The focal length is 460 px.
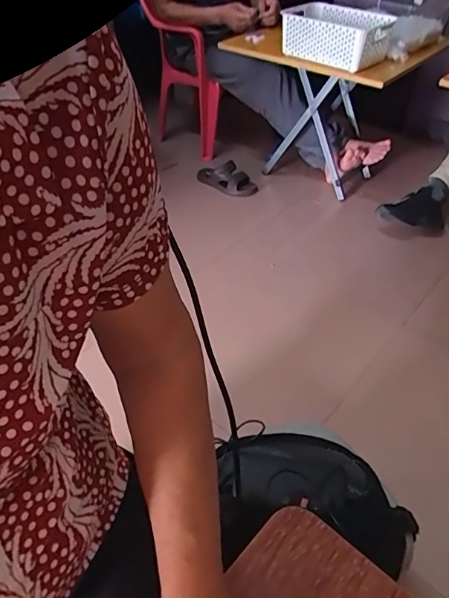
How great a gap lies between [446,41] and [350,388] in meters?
1.397

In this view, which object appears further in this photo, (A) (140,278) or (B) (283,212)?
(B) (283,212)

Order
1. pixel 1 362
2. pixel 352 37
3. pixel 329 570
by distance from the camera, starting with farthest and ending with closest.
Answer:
pixel 352 37 > pixel 329 570 > pixel 1 362

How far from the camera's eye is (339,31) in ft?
4.373

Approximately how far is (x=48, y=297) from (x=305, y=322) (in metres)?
1.823

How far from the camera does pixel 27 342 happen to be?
0.736ft

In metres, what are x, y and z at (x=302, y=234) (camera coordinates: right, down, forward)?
(0.335, -0.279, 2.008)

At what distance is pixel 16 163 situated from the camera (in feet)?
0.633

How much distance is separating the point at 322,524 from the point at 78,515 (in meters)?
0.210

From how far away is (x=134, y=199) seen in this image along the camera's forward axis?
0.259 meters

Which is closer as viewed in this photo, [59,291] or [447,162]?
[59,291]

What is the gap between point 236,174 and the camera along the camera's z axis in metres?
1.843

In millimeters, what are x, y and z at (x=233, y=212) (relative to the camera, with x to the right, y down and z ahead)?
(40, -401, 2165)

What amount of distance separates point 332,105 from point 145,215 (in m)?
1.894

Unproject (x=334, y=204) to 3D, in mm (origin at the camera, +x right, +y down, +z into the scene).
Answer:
(444, -382, 1888)

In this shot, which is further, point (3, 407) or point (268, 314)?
point (268, 314)

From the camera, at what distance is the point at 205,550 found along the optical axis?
31.2 cm

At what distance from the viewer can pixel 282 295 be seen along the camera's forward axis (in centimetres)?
206.1

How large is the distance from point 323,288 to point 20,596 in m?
1.773

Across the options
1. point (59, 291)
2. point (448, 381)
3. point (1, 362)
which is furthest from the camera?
point (448, 381)

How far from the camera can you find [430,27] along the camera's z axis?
1.637 metres

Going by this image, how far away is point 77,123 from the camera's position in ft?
0.682
